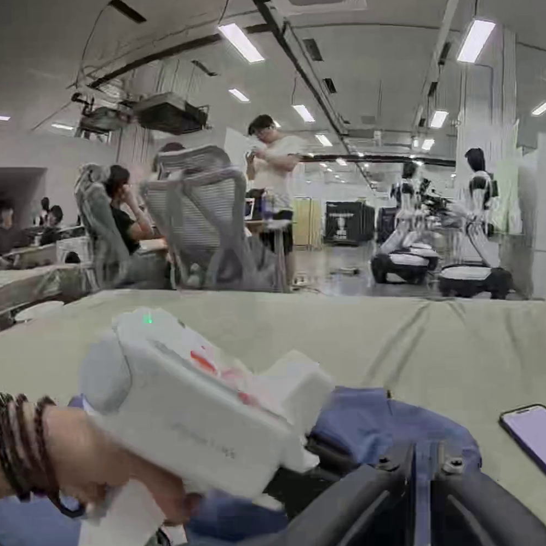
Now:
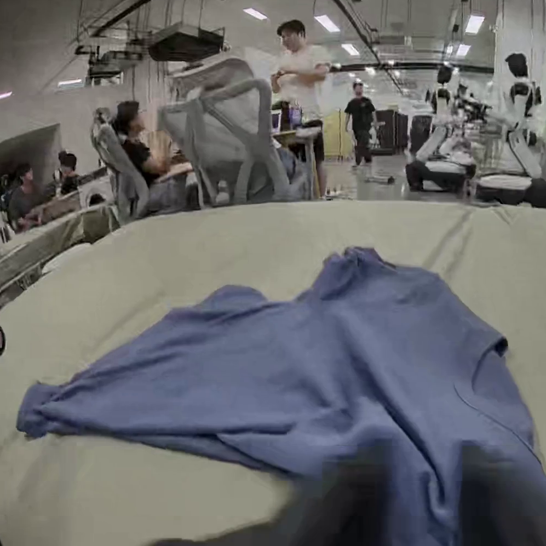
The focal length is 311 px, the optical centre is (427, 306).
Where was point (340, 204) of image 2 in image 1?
[303, 298]
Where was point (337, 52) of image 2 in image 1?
[311, 142]
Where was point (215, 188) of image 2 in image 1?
[187, 271]
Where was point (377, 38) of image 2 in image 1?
[348, 130]
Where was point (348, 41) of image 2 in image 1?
[321, 131]
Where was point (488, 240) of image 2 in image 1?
[440, 333]
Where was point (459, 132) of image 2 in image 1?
[422, 225]
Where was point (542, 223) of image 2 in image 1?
[493, 314]
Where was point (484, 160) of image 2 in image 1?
[446, 252]
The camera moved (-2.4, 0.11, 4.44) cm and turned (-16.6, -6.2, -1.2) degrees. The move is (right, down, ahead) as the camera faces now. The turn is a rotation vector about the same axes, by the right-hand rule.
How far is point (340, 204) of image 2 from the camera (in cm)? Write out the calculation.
In image 1: (303, 298)
Lens distortion: too large to triangulate
Depth ≈ 93.3 cm
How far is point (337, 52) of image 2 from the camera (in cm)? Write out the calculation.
In image 1: (311, 142)
Lens distortion: too large to triangulate
Depth ≈ 575.6 cm
